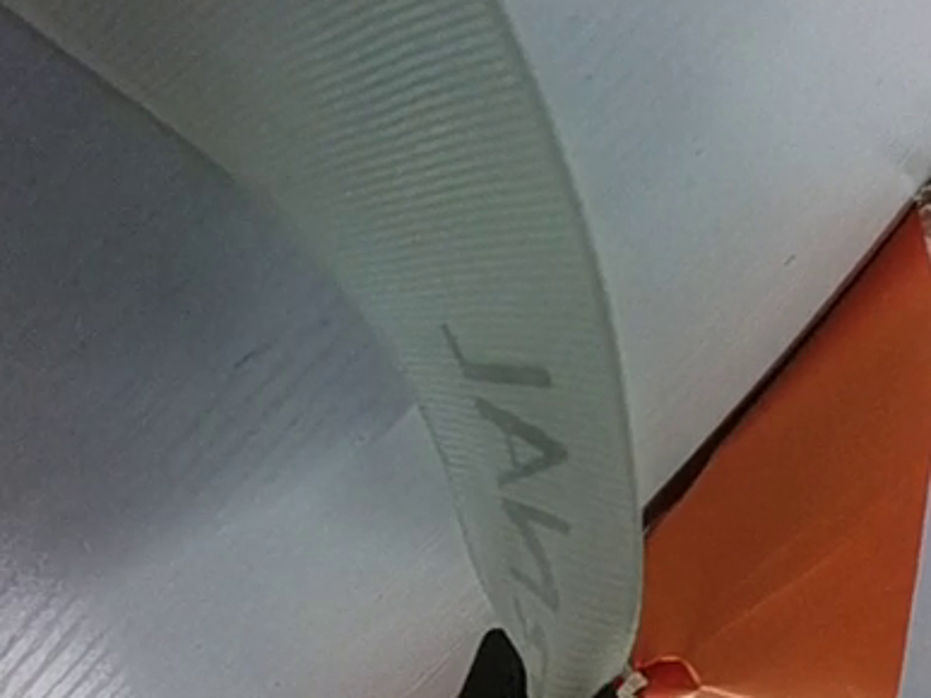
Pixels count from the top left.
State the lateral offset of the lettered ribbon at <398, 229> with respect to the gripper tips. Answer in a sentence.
Taken left-right from the claw, the lettered ribbon at <398, 229> is located 1.3 cm to the left.
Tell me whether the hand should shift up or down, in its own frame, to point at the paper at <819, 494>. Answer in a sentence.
For pointing at the paper at <819, 494>, the required vertical shift in the tool frame is down.
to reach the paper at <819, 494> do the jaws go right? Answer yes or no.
yes
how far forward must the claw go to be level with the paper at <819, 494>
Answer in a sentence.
Along the tool axis, the paper at <819, 494> sits beyond the tool tip by 18.6 cm.
